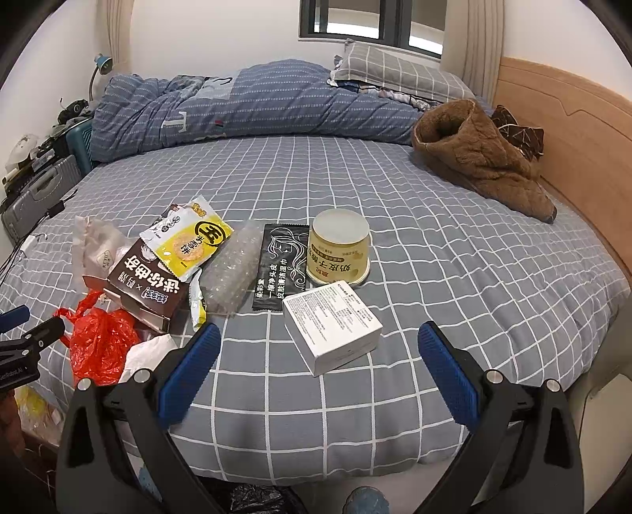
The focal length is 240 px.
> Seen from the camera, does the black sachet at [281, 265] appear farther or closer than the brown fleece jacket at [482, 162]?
Closer.
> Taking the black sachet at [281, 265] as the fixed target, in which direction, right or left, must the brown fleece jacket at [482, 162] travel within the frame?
Left.
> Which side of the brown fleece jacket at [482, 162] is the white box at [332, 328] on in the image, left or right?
Left.
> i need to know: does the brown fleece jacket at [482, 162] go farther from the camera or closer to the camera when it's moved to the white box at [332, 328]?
Closer.
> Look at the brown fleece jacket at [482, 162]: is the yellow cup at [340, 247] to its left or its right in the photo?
Left.
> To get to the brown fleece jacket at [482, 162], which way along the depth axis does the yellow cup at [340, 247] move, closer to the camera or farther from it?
Farther.
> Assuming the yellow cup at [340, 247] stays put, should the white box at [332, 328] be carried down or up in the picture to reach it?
Up.
